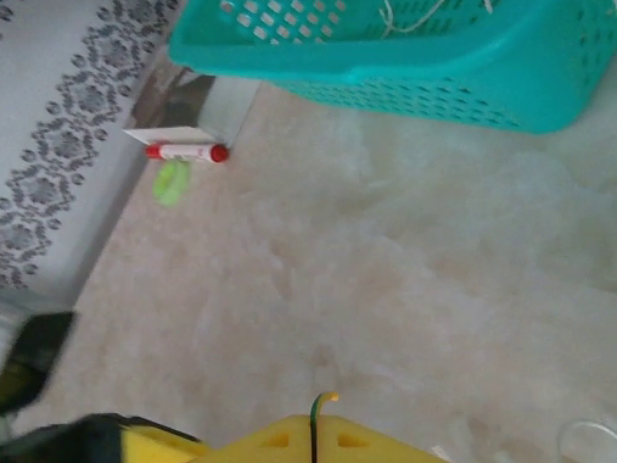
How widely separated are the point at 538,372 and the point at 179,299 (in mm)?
282

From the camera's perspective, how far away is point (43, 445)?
0.19 m

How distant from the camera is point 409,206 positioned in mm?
266

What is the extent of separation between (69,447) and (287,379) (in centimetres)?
11.6

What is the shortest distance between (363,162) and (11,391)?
0.22 meters

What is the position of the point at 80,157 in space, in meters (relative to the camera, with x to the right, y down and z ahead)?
(-0.267, -0.086, 0.566)

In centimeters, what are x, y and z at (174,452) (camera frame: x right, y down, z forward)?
(-6.3, 10.4, 21.8)

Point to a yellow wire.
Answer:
[314, 424]

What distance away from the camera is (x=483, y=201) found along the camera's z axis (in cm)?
23.5

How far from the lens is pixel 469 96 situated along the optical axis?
0.628ft

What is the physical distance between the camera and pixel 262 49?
0.730 feet

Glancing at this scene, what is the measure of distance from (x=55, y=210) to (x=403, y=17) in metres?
0.45

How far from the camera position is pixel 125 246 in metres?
0.50

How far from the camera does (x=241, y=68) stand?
9.13 inches

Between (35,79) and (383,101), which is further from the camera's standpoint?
(35,79)

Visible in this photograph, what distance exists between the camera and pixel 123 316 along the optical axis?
442 millimetres

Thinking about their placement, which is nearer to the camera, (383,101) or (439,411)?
(439,411)

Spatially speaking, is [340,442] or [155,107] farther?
[155,107]
